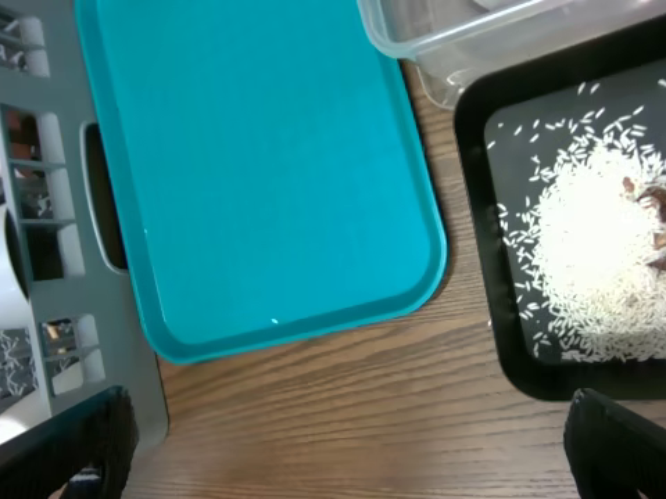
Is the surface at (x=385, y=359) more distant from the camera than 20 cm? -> Yes.
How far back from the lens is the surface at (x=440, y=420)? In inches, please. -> About 12 in.
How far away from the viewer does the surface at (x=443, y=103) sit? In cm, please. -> About 29 cm.
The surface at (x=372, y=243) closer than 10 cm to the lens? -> No.
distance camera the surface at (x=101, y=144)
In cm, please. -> About 45 cm.
